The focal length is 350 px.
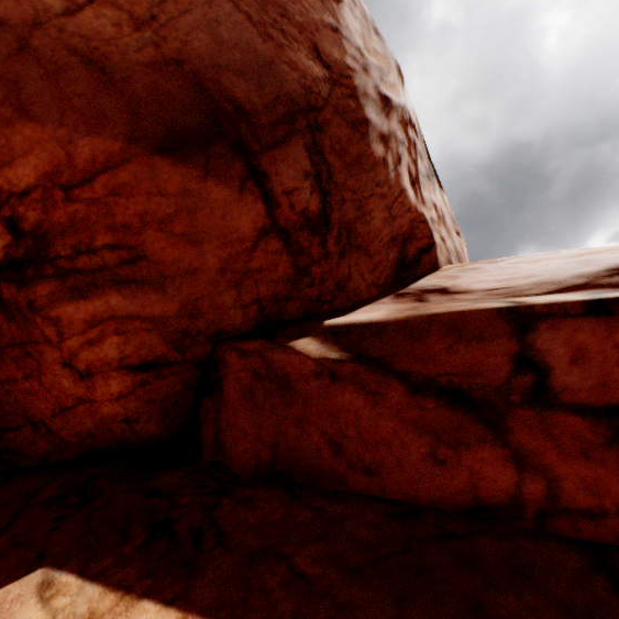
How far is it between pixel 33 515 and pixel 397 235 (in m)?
6.89

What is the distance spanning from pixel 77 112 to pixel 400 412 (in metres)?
5.21

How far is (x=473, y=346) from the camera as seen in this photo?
4.00 meters

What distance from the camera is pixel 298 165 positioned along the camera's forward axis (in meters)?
5.34

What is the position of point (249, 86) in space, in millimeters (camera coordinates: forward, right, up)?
(4964, -836, 3078)

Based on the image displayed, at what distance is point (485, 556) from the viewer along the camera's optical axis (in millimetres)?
2628

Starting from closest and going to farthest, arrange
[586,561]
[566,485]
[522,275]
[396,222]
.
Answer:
[586,561]
[566,485]
[522,275]
[396,222]

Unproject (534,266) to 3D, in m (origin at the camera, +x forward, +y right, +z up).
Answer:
(6.10, 3.90, 0.74)

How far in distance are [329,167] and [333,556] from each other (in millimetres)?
5173

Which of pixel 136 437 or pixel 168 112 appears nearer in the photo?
pixel 168 112

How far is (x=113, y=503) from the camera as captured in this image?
3.82m

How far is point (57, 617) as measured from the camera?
2.65 m

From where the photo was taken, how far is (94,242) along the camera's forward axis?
4395mm

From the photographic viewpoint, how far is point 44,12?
4441mm

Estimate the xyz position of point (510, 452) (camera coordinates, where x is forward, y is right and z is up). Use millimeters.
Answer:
(3206, 1861, -1325)

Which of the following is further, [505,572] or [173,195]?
[173,195]

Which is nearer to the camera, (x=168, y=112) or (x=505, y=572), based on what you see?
(x=505, y=572)

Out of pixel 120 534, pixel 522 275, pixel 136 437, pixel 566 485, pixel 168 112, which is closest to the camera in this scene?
pixel 566 485

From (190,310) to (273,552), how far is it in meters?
3.44

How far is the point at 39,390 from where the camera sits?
17.5 feet

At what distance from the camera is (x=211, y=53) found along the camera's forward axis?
4901 mm

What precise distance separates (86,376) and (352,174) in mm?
5183

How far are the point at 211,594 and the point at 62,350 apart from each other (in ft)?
12.3
